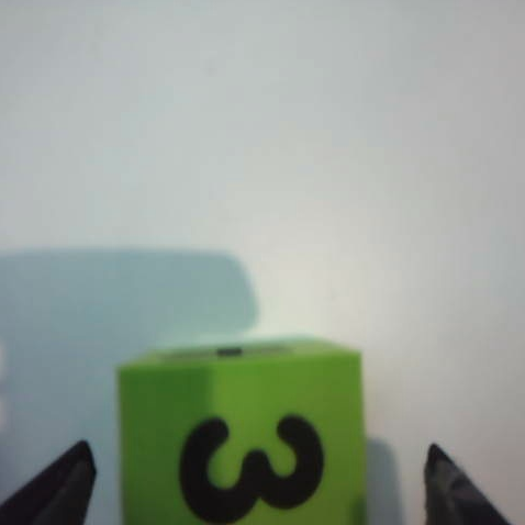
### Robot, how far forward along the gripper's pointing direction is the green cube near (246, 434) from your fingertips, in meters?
Roughly 0.009m.

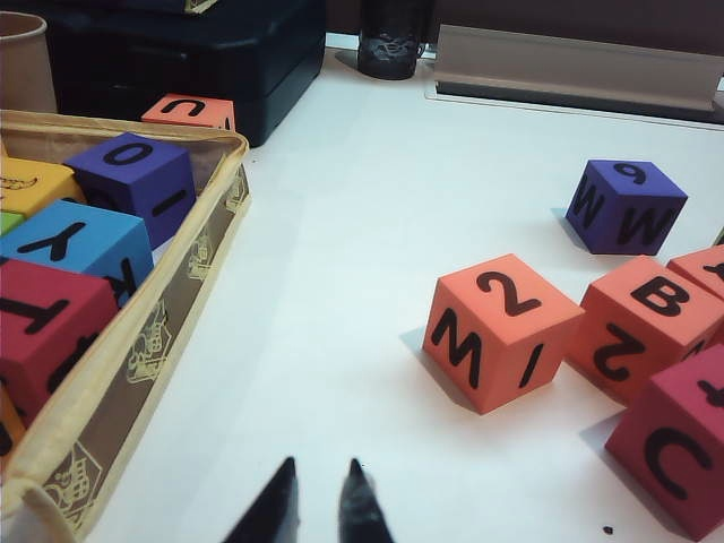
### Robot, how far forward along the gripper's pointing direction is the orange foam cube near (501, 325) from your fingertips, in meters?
Roughly 0.125m.

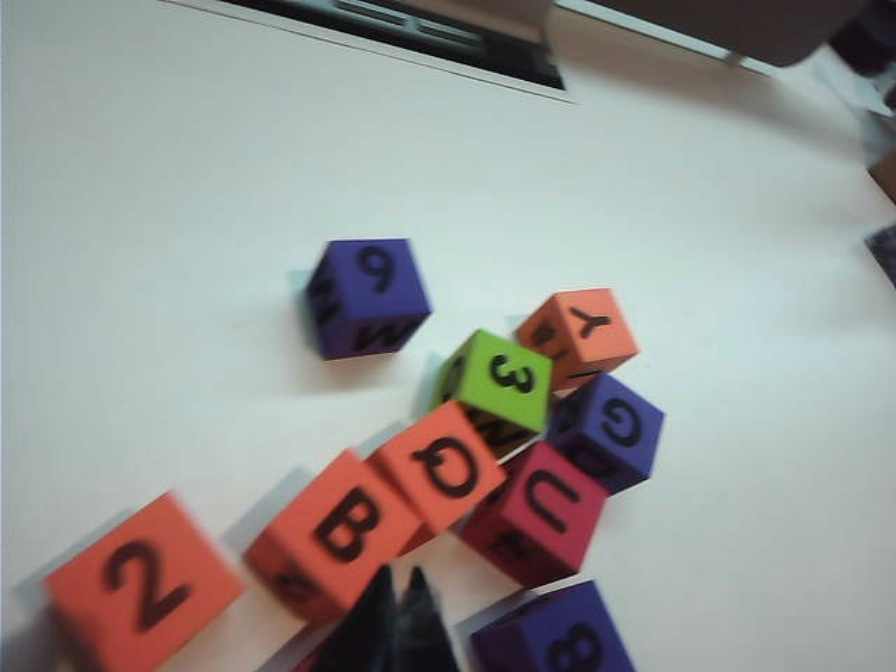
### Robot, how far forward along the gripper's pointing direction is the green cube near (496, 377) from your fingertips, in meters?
Roughly 0.237m.

